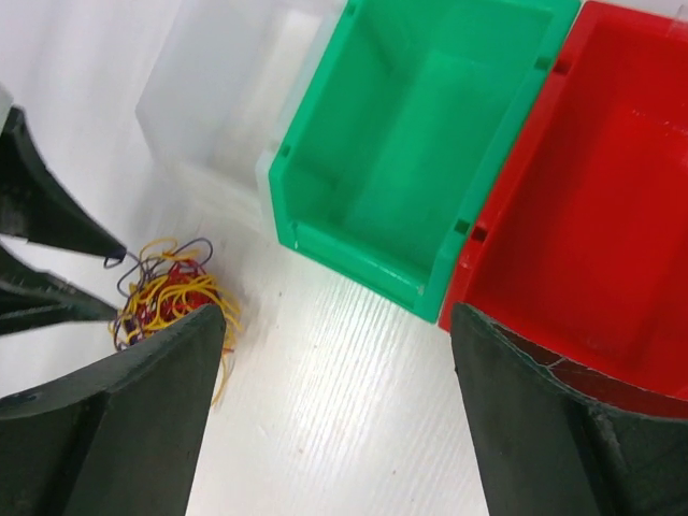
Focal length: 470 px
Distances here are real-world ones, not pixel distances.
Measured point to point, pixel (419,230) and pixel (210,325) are 0.209 meters apart.
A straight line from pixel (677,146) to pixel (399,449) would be 0.252 meters long.
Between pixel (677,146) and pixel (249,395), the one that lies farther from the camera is pixel (249,395).
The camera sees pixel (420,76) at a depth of 0.328 meters.
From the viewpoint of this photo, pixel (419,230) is 0.318 meters away.
